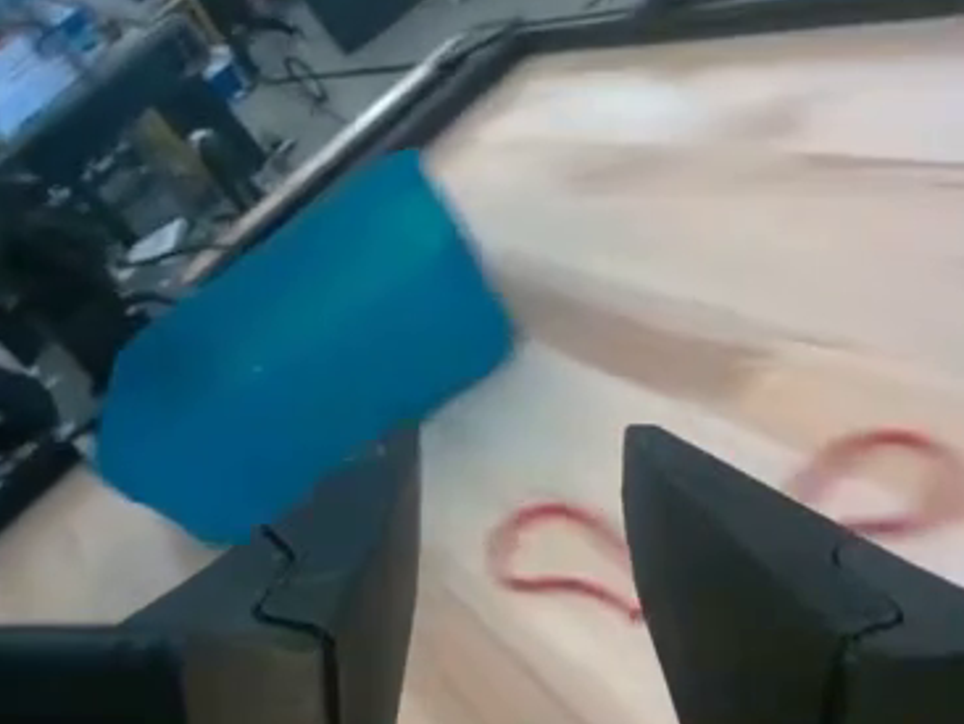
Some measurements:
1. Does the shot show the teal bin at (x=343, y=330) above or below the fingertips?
Above.
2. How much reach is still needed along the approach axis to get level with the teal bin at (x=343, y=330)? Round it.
0.22 metres.
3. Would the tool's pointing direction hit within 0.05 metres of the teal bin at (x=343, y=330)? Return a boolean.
False
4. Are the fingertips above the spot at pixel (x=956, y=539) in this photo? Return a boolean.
True.
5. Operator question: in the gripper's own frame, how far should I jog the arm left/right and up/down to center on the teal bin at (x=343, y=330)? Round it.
Left: 0.05 metres; down: 0.07 metres.
